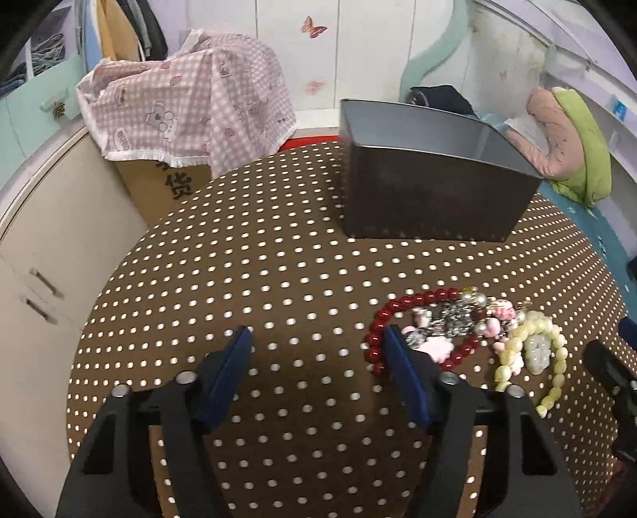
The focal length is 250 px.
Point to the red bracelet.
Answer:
(414, 301)

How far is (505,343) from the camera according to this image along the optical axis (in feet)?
0.350

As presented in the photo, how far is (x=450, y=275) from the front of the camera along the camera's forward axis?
0.474 ft

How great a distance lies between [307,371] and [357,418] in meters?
0.034

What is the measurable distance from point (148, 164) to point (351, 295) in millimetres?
778

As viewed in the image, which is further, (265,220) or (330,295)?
(265,220)

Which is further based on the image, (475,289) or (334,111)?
(334,111)

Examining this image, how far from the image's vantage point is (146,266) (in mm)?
152

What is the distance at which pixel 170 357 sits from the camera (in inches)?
4.51

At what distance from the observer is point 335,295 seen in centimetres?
13.9

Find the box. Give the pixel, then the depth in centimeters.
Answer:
(434, 199), 13.4 centimeters

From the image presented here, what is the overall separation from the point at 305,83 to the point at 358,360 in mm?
1369

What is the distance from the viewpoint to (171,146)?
1.621 feet

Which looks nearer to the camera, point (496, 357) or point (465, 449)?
point (465, 449)

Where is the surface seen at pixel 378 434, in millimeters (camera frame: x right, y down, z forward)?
(27, 78, 93)

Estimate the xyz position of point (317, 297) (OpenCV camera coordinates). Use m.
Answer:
(-0.001, 0.017, 0.138)

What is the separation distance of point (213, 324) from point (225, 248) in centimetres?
5.5

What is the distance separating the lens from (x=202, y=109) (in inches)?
18.05

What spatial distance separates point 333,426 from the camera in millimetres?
97
